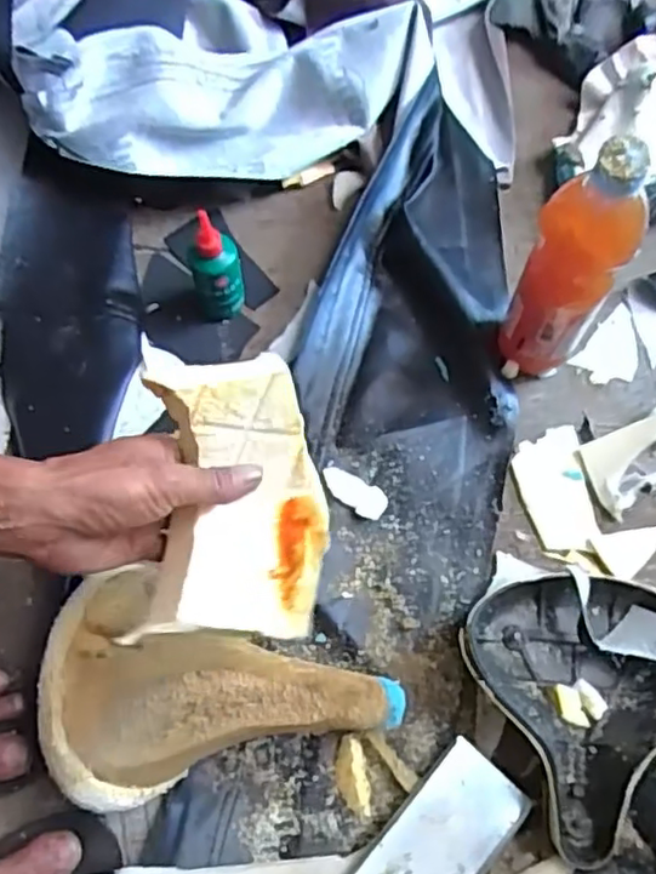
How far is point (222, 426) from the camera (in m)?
0.426
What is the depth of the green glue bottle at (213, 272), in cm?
64.9
